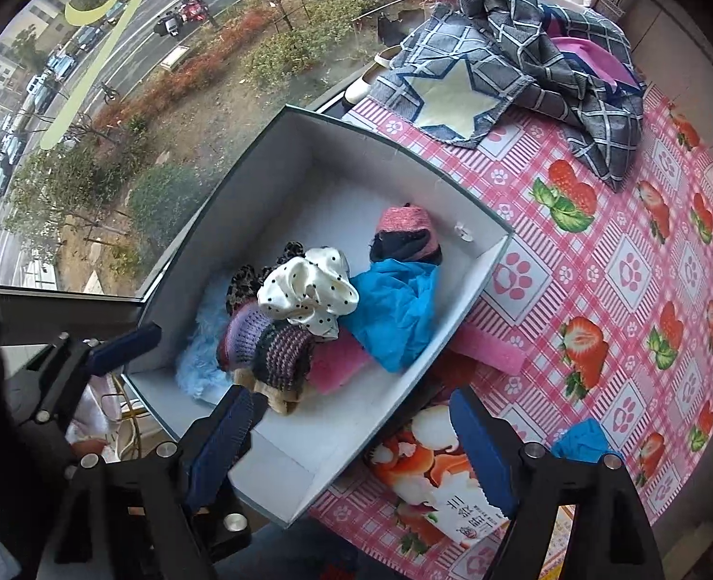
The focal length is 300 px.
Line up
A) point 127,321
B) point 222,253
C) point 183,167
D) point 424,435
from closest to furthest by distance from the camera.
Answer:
point 424,435 → point 222,253 → point 127,321 → point 183,167

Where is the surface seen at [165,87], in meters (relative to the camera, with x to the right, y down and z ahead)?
(-0.946, -1.045, 1.004)

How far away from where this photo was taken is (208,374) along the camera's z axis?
10.14 inches

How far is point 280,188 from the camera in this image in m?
0.279

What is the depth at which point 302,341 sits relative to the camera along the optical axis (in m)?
0.204

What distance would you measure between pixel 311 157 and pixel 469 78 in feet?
0.650

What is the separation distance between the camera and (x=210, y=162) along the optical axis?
2.861 ft

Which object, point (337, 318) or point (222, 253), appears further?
point (222, 253)

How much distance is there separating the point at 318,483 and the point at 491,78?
1.427ft

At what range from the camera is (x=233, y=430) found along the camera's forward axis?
0.304ft

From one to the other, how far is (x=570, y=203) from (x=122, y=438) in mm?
763

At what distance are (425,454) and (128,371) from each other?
0.268 meters

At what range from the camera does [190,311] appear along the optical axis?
25.5 centimetres

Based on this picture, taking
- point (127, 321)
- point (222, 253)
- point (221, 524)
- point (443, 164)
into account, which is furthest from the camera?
point (127, 321)

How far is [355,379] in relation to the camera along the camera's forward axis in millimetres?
271

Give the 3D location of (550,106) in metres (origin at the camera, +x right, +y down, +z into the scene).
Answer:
(0.226, -0.218, 0.243)

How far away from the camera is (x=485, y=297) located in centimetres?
26.8

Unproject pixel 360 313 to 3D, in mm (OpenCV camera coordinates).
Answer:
(3, 17, 218)

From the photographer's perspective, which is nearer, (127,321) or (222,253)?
(222,253)

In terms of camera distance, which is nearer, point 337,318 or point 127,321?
point 337,318

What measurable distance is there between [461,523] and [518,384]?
0.477 feet

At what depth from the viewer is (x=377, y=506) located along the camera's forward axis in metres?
0.258

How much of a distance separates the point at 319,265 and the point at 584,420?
1.072ft
